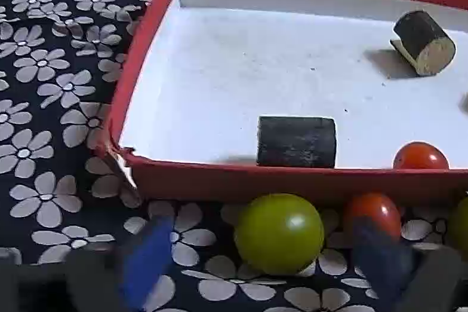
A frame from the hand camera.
**Question:** For the green fruit at (x=278, y=235) to have a smaller x coordinate than the red tomato at (x=414, y=154), which way must the x-axis increase across the image: right or left?
a. left b. right
**Answer:** b.

**Question:** In a Ken Burns effect going from the green fruit at (x=278, y=235) to the red tomato at (x=414, y=154), does the view drift left or right?
a. right b. left
**Answer:** a.

**Question:** Using the usual image convention with the origin at the top-left corner, which has a greater row index: the green fruit at (x=278, y=235) or the red tomato at (x=414, y=154)?
a. the green fruit b. the red tomato
**Answer:** a.

